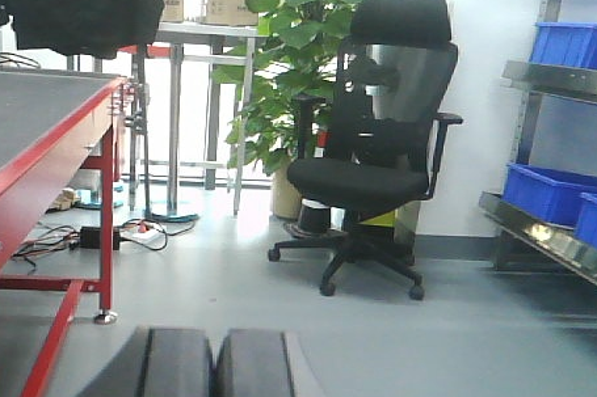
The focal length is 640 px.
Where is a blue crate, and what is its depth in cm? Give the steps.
Location: (585, 46)
Opposite edges: (573, 65), (577, 24)
Size in the image = sqrt((577 - 573)**2 + (65 - 24)**2) = 41 px
Actual size ~ 14.5 cm
Distance = focal length * actual size / size in the image = 640 * 14.5 / 41 = 226.3 cm
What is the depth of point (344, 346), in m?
2.09
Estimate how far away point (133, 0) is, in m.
2.14
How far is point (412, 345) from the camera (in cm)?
212.2
